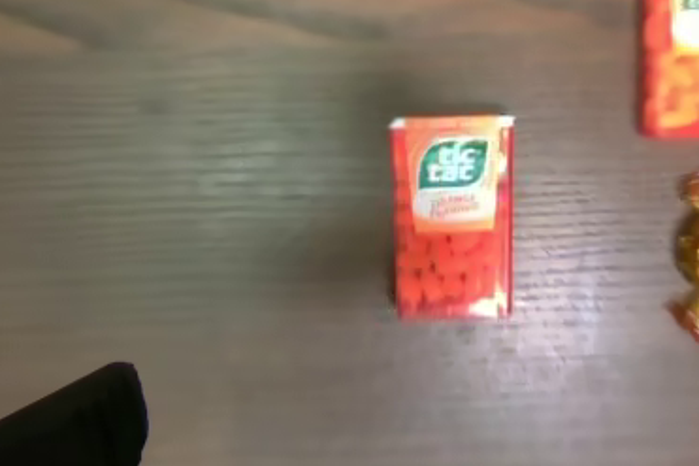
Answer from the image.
**Question:** What's the spacing between the jaw tips and the orange box at (453, 217)? Use a full sentence.
**Answer:** The distance separating the orange box at (453, 217) from the fingertips is 3.8 inches.

